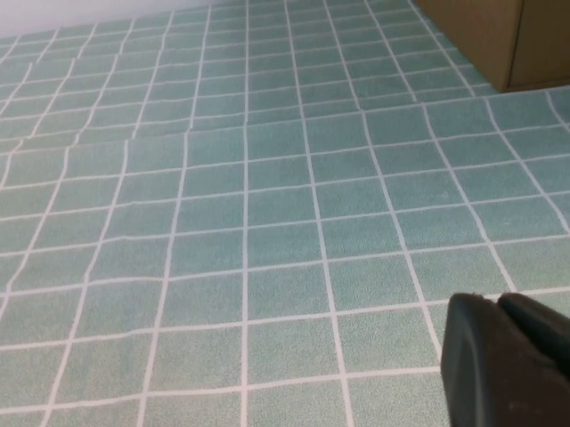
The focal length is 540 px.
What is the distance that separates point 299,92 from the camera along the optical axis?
483 mm

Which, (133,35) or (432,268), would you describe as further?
(133,35)

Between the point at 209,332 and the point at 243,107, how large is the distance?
247 mm

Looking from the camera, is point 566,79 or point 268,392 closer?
point 268,392

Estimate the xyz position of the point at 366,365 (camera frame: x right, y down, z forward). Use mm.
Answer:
(42, 69, 259)

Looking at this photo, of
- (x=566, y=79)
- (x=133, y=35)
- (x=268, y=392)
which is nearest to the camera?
(x=268, y=392)

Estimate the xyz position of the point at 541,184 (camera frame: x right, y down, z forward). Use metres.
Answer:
(0.168, -0.023, 0.349)

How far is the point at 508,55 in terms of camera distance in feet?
1.364

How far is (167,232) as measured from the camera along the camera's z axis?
0.350 meters

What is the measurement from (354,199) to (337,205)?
0.012 metres

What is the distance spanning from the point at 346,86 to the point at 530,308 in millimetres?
402

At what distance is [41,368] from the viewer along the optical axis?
0.277m

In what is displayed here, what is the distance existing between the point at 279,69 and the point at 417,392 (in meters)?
0.364

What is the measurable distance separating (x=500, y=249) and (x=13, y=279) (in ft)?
0.945

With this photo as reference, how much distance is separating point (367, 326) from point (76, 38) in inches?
21.28

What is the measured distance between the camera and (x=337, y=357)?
10.38 inches

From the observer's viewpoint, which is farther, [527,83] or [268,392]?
[527,83]

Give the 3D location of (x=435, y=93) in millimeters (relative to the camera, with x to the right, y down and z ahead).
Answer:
(131, -106, 455)

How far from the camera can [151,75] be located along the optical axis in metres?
0.546

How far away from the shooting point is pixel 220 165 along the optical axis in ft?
1.330

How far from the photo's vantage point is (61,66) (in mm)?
586

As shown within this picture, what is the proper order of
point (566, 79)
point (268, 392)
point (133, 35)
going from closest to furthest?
point (268, 392)
point (566, 79)
point (133, 35)

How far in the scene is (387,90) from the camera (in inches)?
18.47
